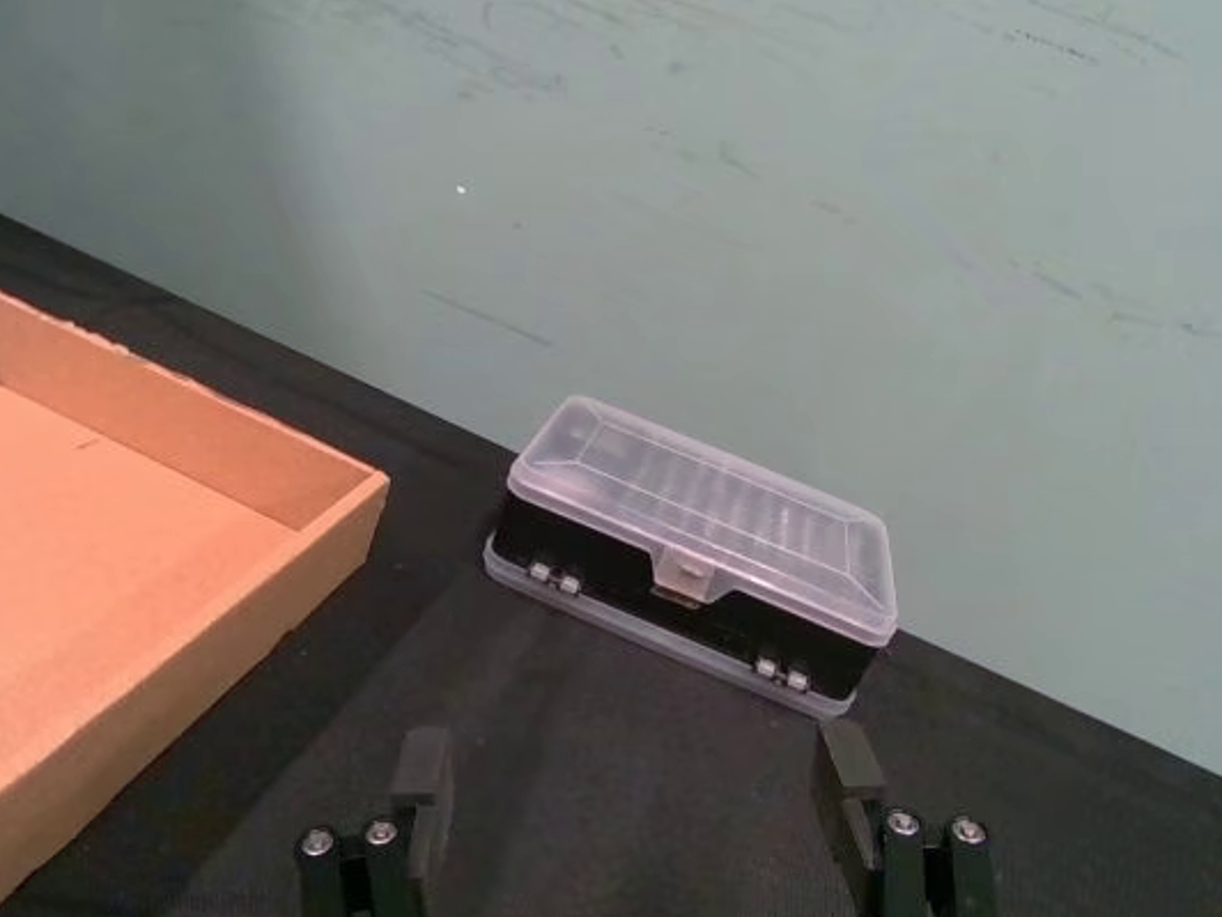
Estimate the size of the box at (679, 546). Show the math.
Actual size ~ 15.1 cm
Edge pixels: (511, 475), (892, 636)
Size in pixels = sqrt((892 - 511)**2 + (636 - 475)**2) = 414 px
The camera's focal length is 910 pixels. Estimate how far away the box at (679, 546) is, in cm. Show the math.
Distance = focal length * actual size / size in pixels = 910 * 15.1 / 414 = 33.2 cm
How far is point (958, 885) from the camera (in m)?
0.125
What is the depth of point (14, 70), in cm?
80.5
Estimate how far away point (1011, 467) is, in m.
0.630
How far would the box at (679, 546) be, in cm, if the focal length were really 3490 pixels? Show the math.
Distance = focal length * actual size / size in pixels = 3490 * 15.1 / 414 = 127.3 cm
